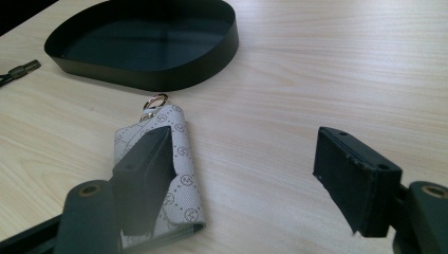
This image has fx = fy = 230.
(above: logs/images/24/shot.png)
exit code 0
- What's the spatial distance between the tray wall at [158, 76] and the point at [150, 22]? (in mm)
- 175 mm
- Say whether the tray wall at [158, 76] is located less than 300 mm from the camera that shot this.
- yes
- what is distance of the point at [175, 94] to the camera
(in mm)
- 247 mm
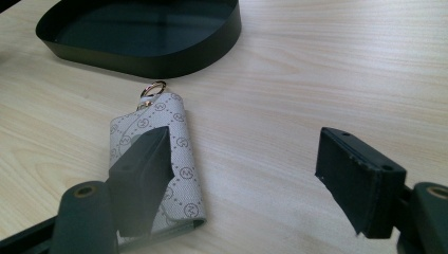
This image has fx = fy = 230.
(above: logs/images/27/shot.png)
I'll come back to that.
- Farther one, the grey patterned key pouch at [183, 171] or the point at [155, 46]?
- the point at [155, 46]
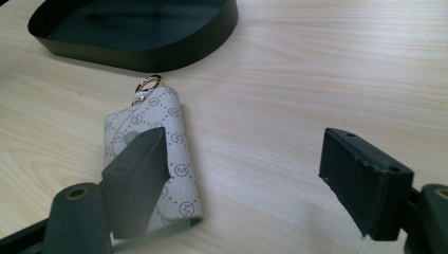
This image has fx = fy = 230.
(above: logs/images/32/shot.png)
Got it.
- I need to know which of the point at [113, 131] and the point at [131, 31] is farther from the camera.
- the point at [131, 31]
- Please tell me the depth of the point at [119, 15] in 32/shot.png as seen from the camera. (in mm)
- 317 mm
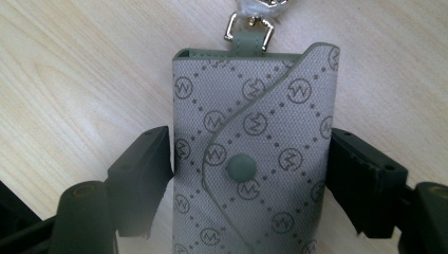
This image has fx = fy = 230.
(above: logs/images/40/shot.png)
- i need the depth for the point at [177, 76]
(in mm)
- 91 mm
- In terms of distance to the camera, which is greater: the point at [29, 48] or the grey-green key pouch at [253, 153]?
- the point at [29, 48]
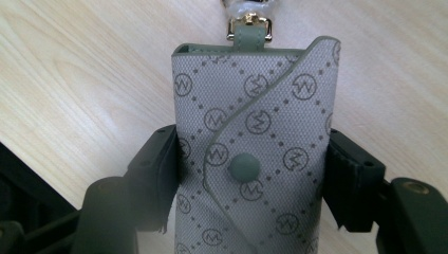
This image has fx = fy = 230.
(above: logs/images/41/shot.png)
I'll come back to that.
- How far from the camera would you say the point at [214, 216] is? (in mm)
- 84 mm
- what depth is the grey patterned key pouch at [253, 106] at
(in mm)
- 74 mm
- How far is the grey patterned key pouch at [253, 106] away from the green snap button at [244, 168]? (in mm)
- 21 mm
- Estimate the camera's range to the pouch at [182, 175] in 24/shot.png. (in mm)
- 157 mm
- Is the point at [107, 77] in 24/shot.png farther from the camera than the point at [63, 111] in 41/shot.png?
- yes
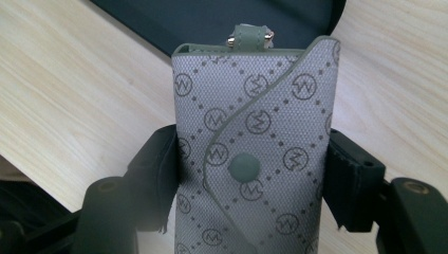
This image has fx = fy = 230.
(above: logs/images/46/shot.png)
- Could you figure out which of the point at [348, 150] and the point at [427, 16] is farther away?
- the point at [427, 16]
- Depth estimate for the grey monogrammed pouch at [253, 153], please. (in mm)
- 78 mm
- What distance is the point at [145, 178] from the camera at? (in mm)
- 67 mm
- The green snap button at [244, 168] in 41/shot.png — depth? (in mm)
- 77 mm
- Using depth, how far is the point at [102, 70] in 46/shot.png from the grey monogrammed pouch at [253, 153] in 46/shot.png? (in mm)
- 209 mm
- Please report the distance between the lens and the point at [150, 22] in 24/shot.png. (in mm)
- 360 mm
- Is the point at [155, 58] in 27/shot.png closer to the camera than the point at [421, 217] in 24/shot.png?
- no
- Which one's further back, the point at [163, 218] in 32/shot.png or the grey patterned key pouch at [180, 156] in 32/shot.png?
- the grey patterned key pouch at [180, 156] in 32/shot.png
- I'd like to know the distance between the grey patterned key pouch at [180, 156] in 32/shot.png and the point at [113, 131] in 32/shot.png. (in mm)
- 64 mm
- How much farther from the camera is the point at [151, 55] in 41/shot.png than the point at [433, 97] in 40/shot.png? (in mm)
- 32 mm
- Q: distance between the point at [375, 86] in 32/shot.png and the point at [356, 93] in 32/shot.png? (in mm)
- 15 mm
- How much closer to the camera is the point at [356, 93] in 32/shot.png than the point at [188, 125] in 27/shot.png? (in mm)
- 29 mm
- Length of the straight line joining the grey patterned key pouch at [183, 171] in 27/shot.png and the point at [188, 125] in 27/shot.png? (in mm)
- 61 mm
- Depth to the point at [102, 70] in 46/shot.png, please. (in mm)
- 228 mm
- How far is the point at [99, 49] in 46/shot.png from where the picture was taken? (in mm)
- 227 mm
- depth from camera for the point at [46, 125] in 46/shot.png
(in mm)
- 240 mm
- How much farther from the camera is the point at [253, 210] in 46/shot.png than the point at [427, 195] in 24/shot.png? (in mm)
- 21 mm
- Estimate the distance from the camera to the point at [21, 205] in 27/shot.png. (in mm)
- 184 mm
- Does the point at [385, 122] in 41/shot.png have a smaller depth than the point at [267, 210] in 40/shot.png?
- no
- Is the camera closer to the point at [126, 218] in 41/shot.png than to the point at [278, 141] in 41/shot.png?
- yes
